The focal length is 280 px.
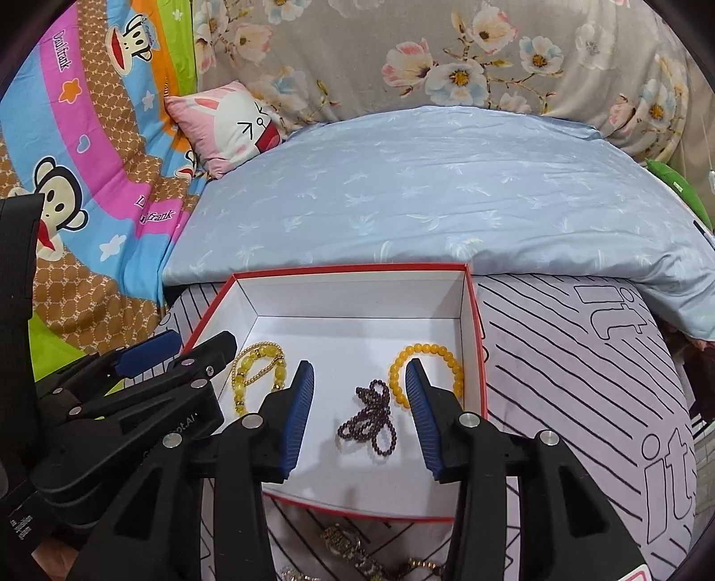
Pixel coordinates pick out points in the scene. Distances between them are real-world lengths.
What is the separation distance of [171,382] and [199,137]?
866 millimetres

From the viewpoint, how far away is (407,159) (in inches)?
19.47

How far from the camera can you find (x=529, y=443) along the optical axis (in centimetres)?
6.7

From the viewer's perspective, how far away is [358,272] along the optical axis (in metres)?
0.239

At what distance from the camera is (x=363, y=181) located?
1.446ft

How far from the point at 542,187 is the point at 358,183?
0.313 m

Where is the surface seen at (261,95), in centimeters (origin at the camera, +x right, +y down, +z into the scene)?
(-37.2, -78.2, 79.3)

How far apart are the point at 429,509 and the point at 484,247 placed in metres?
0.247

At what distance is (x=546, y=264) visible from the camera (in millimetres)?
251

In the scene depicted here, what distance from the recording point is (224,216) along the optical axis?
0.459 meters

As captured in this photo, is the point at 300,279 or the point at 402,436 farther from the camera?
the point at 300,279

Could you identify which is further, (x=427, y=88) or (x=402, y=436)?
(x=427, y=88)

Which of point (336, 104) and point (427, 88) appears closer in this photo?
point (427, 88)

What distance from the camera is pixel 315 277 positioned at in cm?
25.2

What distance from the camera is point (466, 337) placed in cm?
20.8

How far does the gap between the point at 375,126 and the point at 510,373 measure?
0.819 metres

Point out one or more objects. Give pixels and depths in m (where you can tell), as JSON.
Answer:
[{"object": "orange bracelet", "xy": [426, 348]}, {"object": "purple beads", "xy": [369, 420], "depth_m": 0.198}]

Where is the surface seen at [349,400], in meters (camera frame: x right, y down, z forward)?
(-0.008, 0.081, 0.217)
